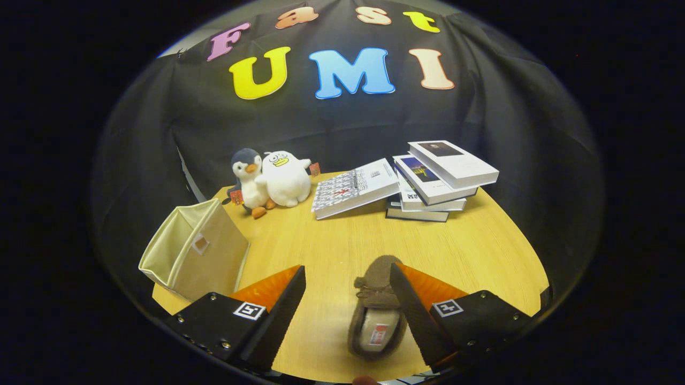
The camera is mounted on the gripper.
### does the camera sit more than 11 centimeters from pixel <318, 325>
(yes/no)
yes

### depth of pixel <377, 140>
approx. 77.4 centimeters

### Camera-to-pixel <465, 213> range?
approx. 40.1 centimeters

